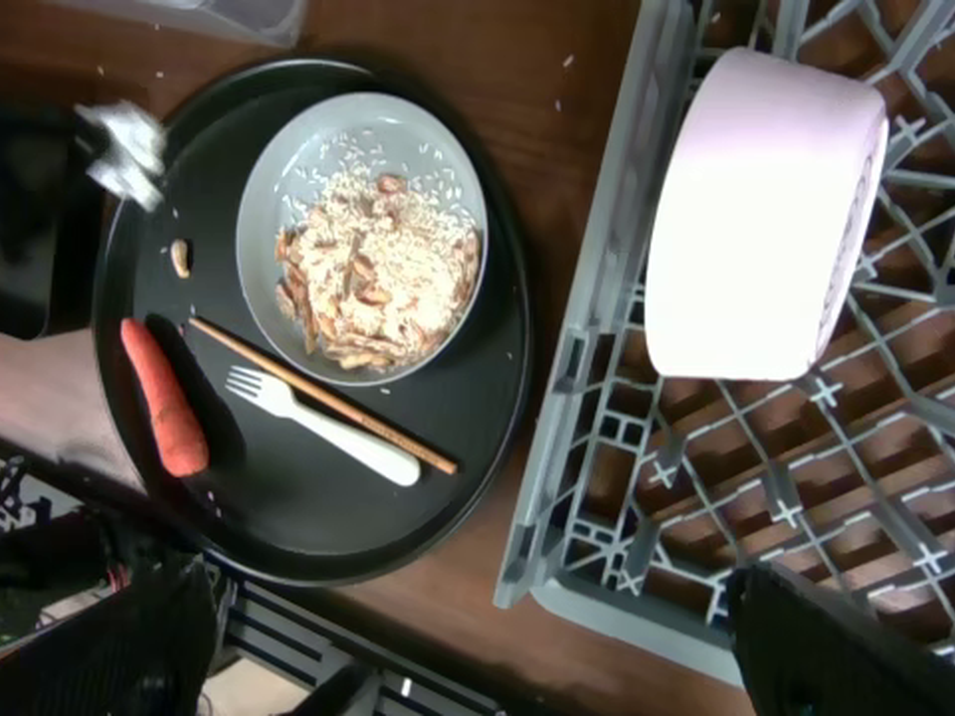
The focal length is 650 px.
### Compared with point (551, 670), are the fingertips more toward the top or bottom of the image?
top

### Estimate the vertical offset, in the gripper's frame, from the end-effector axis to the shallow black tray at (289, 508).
down by 22.5 cm

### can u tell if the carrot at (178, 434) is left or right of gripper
left

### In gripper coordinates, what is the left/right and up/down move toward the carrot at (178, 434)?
left by 22.2 cm and down by 17.8 cm

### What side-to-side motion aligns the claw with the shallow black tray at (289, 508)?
left by 13.9 cm

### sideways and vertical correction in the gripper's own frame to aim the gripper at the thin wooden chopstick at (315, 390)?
left by 11.5 cm and down by 13.8 cm

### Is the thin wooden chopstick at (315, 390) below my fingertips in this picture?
no

